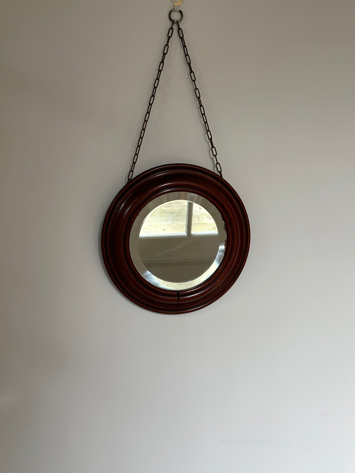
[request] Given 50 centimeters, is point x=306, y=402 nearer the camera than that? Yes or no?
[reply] no
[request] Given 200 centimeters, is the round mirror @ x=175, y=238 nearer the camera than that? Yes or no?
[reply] yes
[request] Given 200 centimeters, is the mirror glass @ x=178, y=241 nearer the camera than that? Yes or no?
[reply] yes
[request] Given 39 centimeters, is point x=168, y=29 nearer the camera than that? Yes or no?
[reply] no
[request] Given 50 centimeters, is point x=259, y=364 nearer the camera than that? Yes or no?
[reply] no
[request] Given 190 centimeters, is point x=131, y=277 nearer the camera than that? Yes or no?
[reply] yes
